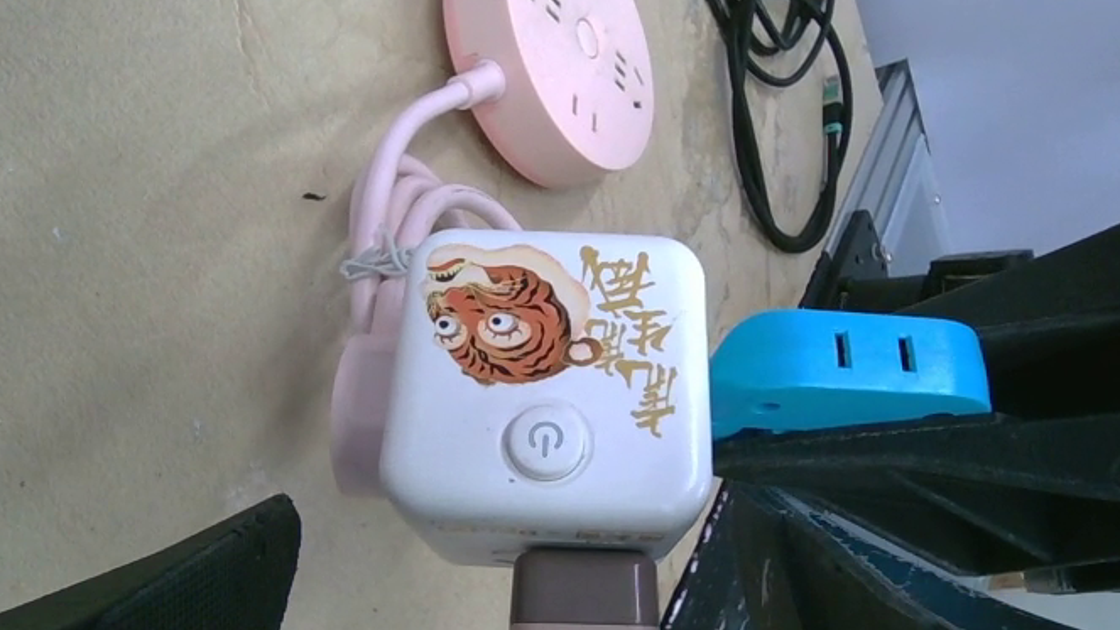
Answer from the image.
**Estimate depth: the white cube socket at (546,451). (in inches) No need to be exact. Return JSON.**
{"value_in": 5}

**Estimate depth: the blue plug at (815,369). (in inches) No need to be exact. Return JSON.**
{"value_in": 5}

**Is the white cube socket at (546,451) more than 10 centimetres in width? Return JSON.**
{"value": false}

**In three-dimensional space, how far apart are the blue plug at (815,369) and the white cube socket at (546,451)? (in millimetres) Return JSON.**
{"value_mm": 54}

